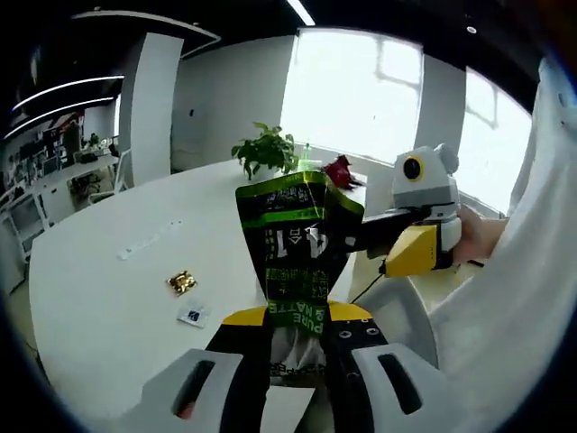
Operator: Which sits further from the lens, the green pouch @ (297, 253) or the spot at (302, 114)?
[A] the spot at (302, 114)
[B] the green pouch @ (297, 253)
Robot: A
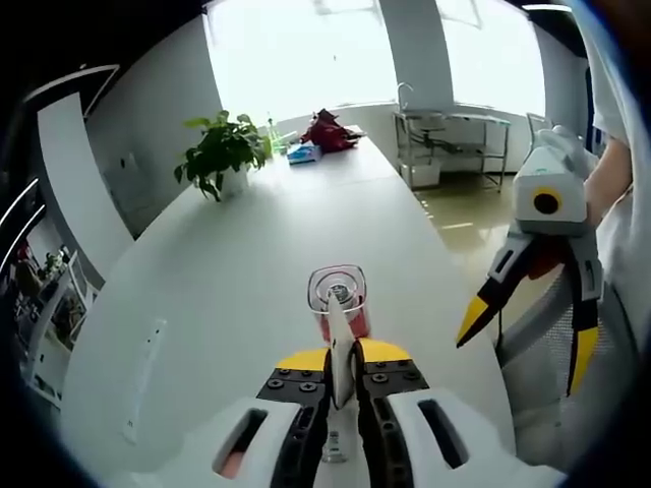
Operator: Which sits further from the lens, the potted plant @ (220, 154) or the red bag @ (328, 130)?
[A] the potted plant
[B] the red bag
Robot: B
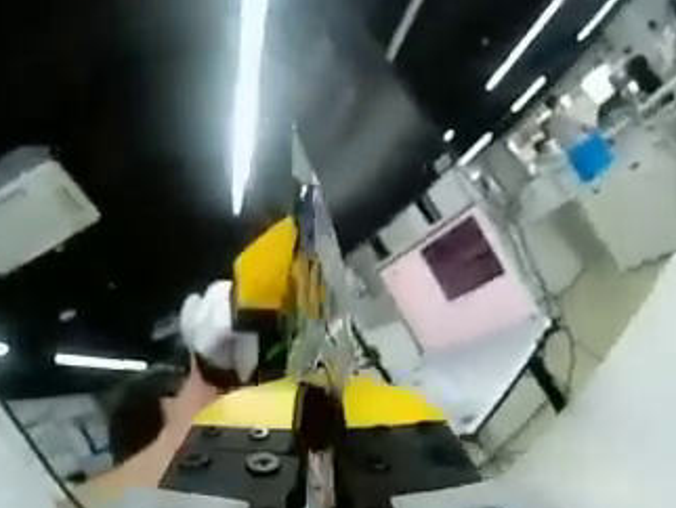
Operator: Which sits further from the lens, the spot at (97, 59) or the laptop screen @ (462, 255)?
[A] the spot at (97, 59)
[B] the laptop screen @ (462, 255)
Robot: A
